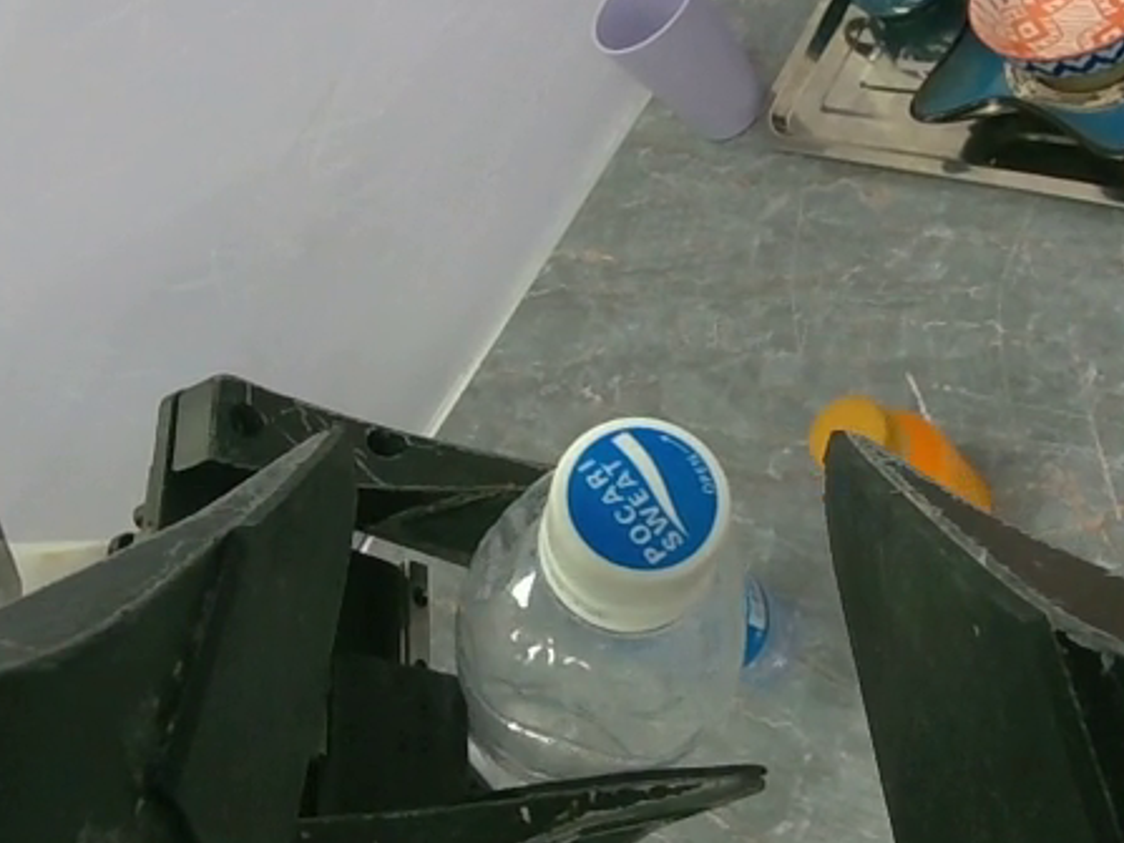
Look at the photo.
[request] Suppose you set the lilac cup and the cap near (639, 502) one over the other. Which one could fully conceal the other beneath it, the lilac cup or the cap near (639, 502)?
[a] the cap
[b] the lilac cup
[reply] b
[request] If the gripper ignored the item closer to the image's bottom edge, which of the small orange bottle near (901, 429) or the lilac cup would it pick?
[a] the small orange bottle
[b] the lilac cup
[reply] b
[request] If you're looking at the lilac cup in the image and want to look at the small orange bottle near (901, 429) next, which way do you shift your gaze, right or left?
[a] right
[b] left
[reply] a
[request] With two side-by-side cameras at this spot, which would have the bigger pixel offset between views: the cap near (639, 502) or the lilac cup?
[a] the lilac cup
[b] the cap
[reply] b
[request] For an observer way out past the small orange bottle near (901, 429) and the cap near (639, 502), facing the camera, which would be the foreground object, the cap near (639, 502) or the small orange bottle near (901, 429)?
[a] the small orange bottle
[b] the cap
[reply] a
[request] If a tool sweeps the cap near (639, 502) leftward in the camera image, does the cap near (639, 502) get closer to the small orange bottle near (901, 429)?
[a] no
[b] yes
[reply] a
